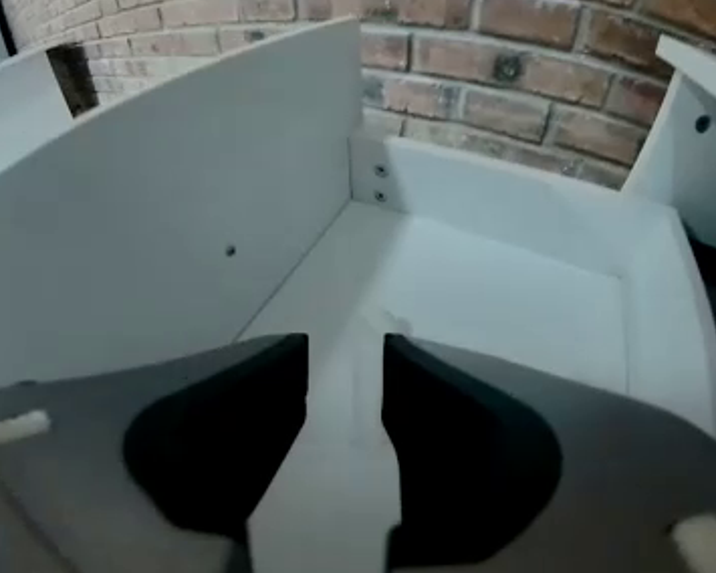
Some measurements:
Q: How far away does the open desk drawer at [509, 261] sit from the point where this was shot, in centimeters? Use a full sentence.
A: The z-distance from the camera to the open desk drawer at [509, 261] is 27.0 centimeters.
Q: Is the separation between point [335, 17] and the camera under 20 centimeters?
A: Nope
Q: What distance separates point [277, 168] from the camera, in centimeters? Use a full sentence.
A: From the lens, point [277, 168] is about 19.7 centimeters away.
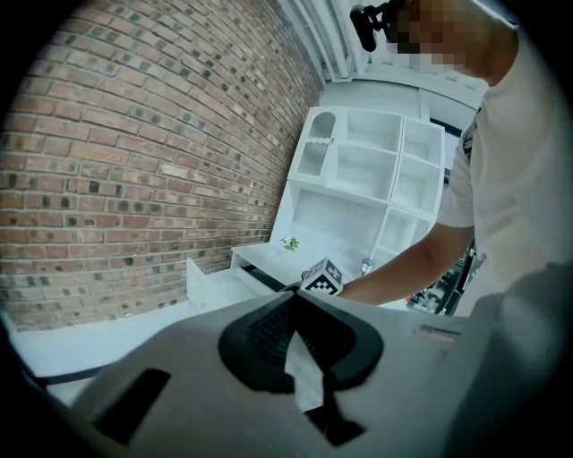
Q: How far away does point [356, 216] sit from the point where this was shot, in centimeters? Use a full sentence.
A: The z-distance from the camera to point [356, 216] is 100.6 centimeters.
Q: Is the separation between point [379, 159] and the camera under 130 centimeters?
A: Yep
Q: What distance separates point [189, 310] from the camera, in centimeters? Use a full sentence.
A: From the lens, point [189, 310] is about 68.1 centimeters away.
